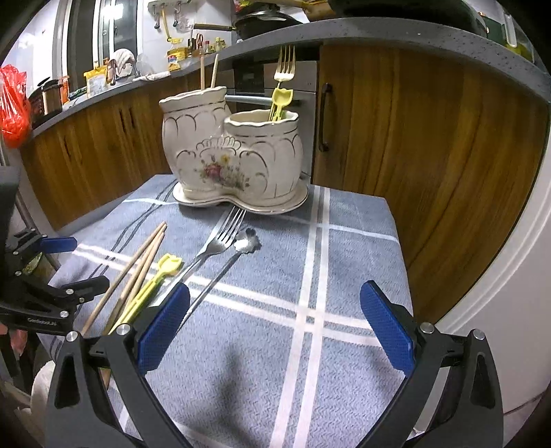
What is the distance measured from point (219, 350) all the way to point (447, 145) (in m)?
0.374

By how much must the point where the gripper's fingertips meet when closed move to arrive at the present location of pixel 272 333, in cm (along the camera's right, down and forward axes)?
(-0.1, 4.7, 2.1)

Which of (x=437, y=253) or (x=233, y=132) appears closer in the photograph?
(x=233, y=132)

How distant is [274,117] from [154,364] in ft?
0.819

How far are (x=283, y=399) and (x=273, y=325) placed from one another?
0.203 feet

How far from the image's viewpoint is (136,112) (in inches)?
36.30

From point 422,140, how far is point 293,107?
0.997ft

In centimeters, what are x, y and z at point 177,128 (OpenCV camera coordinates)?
(-10.3, -10.4, 19.4)

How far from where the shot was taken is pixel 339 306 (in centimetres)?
16.5

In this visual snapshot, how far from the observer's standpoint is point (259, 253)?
217 millimetres

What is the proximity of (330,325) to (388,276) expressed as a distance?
8.2cm

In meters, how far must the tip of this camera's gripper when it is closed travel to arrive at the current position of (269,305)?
0.051

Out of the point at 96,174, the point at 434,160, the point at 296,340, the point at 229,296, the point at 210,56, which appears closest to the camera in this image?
the point at 296,340

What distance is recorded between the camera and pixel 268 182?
213 millimetres

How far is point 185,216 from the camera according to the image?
0.876 feet

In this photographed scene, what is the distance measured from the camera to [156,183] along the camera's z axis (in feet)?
1.128

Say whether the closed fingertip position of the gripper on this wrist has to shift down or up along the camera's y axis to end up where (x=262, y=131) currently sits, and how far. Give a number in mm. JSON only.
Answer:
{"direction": "up", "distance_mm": 125}

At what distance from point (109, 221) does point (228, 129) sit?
0.240m

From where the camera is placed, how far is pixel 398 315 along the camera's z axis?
0.240ft

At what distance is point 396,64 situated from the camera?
21.7 cm

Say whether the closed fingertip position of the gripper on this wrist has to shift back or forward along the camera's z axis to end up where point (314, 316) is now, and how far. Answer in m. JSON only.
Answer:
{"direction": "forward", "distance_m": 0.030}

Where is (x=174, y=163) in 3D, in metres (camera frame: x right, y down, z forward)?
(-0.115, -0.073, 0.221)

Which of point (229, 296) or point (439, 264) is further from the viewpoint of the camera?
point (439, 264)

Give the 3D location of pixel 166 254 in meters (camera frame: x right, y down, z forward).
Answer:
(-0.116, 0.032, 0.210)

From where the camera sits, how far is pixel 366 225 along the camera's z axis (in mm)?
245

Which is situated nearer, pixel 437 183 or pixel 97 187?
pixel 437 183

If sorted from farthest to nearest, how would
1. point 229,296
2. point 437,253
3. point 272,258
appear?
point 437,253, point 272,258, point 229,296
